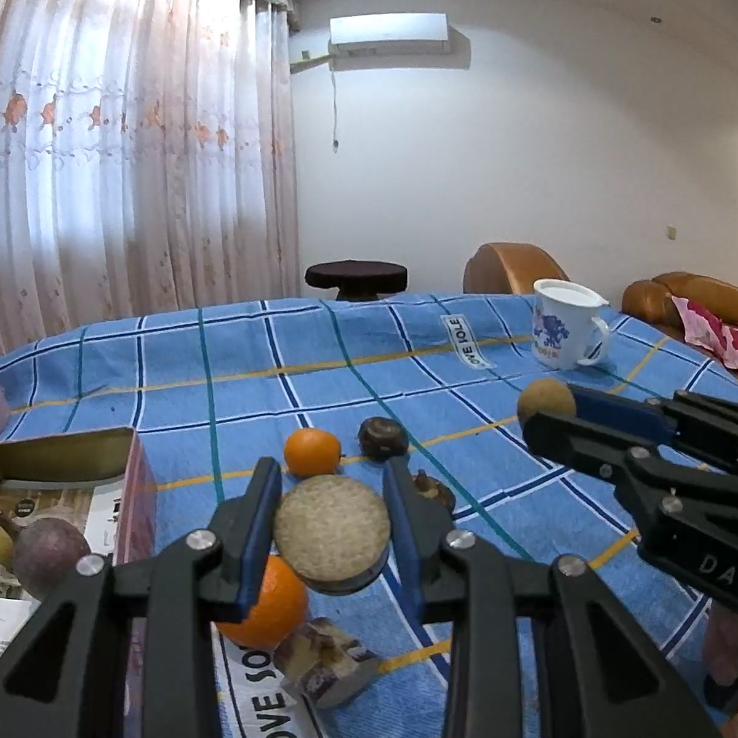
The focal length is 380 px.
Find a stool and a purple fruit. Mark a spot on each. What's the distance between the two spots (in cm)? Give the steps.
Stool: at (355, 277), depth ~ 206.0 cm
Purple fruit: at (50, 557), depth ~ 12.9 cm
Offset in the image plane ~ 68.4 cm
Depth offset = 206.0 - 12.9 = 193.1 cm
Distance = sqrt(offset in the image plane**2 + depth offset**2) = sqrt(68.4**2 + 193.1**2) = 204.9 cm
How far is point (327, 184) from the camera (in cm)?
239.1
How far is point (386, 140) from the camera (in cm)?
218.9
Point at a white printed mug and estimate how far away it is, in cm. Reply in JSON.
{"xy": [563, 330], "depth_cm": 39.7}
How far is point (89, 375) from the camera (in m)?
0.368
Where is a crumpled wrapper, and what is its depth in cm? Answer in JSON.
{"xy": [323, 659], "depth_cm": 11.0}
